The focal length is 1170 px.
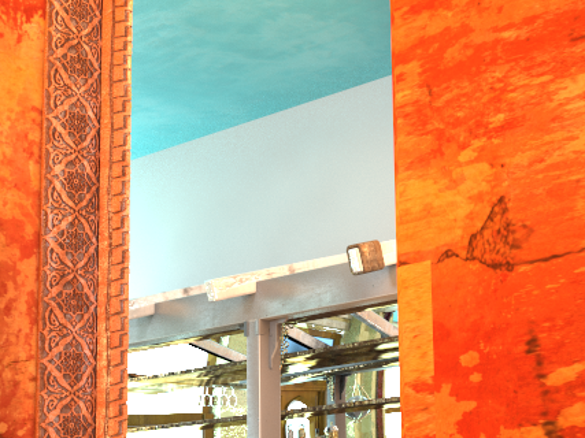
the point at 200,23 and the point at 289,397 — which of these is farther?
the point at 289,397

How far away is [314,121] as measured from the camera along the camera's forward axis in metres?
10.2

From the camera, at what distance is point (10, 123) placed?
13.9 ft

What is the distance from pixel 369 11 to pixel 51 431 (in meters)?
4.90

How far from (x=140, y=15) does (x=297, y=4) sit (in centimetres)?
106

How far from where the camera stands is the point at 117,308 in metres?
4.27

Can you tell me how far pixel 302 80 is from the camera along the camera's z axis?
9773 mm

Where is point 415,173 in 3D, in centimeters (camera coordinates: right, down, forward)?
(23, -9, 229)

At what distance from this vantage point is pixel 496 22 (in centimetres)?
218

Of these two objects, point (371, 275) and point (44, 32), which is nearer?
point (44, 32)

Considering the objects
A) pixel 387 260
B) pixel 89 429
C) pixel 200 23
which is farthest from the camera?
pixel 200 23

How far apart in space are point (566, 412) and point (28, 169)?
2.71 meters

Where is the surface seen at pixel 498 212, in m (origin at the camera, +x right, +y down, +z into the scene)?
(0.37, -0.01, 2.11)

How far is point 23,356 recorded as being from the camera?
4125 millimetres

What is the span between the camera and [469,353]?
83.4 inches

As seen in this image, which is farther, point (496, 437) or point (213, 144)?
point (213, 144)

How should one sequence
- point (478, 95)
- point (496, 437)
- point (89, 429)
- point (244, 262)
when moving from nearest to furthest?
1. point (496, 437)
2. point (478, 95)
3. point (89, 429)
4. point (244, 262)

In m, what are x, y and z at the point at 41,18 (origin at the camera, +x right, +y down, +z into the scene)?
(-0.82, -0.67, 4.39)

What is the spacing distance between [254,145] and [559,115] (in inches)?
346

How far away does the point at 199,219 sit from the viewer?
11230 millimetres

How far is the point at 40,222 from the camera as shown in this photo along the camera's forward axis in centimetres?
425

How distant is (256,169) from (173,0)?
2.68 metres

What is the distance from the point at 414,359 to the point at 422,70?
56cm
